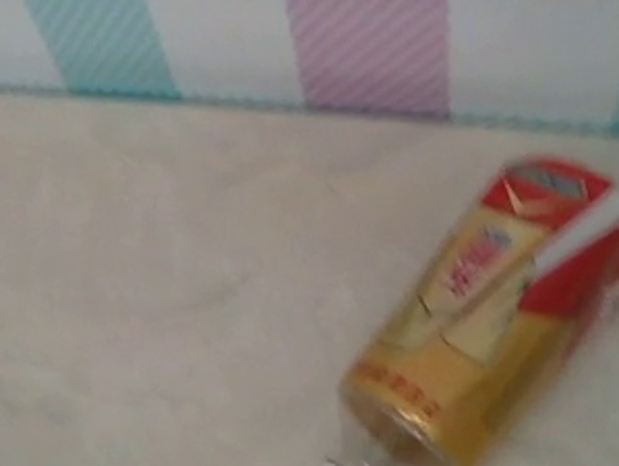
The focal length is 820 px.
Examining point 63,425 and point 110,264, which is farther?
point 110,264

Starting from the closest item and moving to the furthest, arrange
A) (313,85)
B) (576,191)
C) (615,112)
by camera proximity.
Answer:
(576,191) → (615,112) → (313,85)

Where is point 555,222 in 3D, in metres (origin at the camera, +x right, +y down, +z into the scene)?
(0.100, -0.003, 0.353)

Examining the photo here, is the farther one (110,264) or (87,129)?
(87,129)

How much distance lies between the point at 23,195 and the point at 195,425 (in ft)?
0.67

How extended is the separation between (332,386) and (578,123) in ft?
0.68

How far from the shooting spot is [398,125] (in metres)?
0.48

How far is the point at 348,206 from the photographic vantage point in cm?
45.6

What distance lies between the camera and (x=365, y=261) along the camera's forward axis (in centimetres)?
43.3

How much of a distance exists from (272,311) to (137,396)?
82 millimetres

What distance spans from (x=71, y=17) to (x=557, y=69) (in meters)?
0.29

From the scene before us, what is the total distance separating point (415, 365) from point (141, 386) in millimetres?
153

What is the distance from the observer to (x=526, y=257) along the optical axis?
344 millimetres

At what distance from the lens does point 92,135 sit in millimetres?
520

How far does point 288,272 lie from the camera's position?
43.7 centimetres

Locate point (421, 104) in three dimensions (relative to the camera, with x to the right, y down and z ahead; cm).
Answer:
(6.3, -7.4, 49.6)

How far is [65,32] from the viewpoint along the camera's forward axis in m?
0.52

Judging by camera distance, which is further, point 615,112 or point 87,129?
point 87,129

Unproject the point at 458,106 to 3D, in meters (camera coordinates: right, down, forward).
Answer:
(0.084, -0.071, 0.490)

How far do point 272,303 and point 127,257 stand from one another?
0.305ft

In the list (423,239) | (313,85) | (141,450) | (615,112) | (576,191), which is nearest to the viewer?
(576,191)

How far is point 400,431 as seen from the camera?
35.5 cm

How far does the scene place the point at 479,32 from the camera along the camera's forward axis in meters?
0.45
